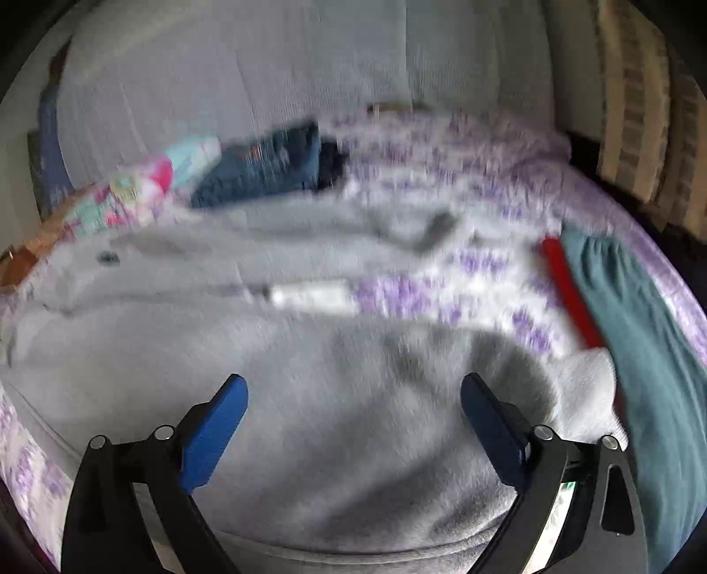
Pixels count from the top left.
In terms of distance to the camera, between the pants at 309,397 and point 260,326 the larger belongs to point 260,326.
The camera sees point 387,520 at a depth of 4 inches.
The distance from the camera to point 301,132 is 16 inches.
